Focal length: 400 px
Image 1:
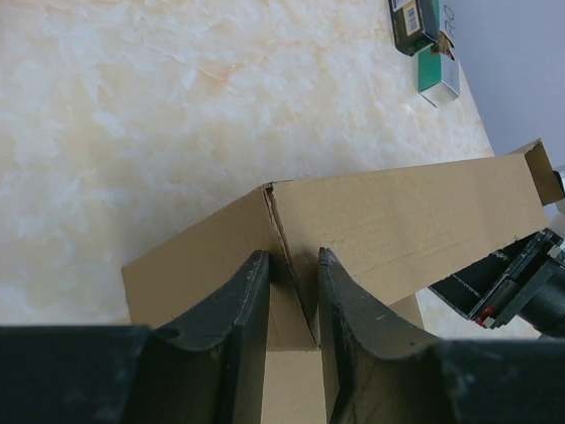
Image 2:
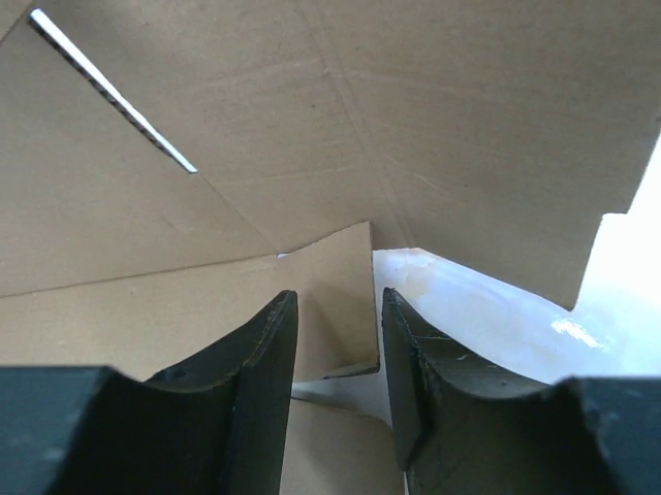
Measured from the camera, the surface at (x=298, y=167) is 0.128m away.
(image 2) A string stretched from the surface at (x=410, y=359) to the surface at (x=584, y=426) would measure 0.056m.
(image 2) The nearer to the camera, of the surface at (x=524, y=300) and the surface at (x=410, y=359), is the surface at (x=410, y=359).
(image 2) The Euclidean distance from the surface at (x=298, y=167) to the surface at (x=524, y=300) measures 0.098m.
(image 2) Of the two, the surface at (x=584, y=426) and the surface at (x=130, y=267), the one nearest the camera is the surface at (x=584, y=426).
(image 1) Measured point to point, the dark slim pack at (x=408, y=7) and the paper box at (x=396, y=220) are 0.515m apart.
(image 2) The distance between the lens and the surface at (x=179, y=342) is 0.189m.
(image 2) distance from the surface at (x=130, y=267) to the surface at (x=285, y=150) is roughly 0.131m
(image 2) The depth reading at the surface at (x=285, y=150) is 0.121m.
